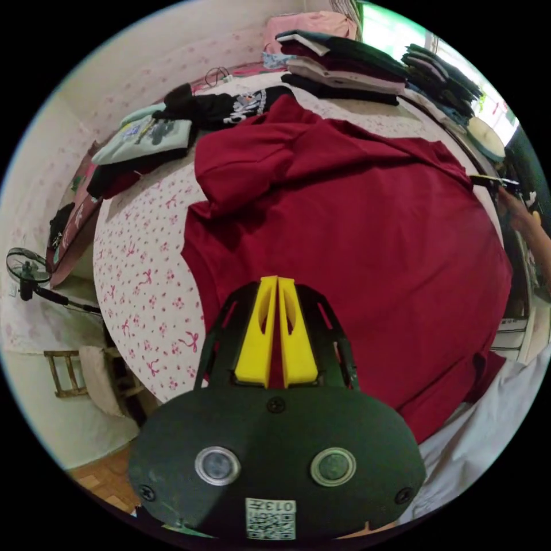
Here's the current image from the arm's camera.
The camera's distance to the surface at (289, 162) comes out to 8 inches.
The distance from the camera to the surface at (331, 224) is 8 inches.
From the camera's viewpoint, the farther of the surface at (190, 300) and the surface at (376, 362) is the surface at (190, 300).
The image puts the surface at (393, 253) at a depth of 7 inches.
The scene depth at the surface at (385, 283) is 7 inches.
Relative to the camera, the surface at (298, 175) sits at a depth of 8 inches.
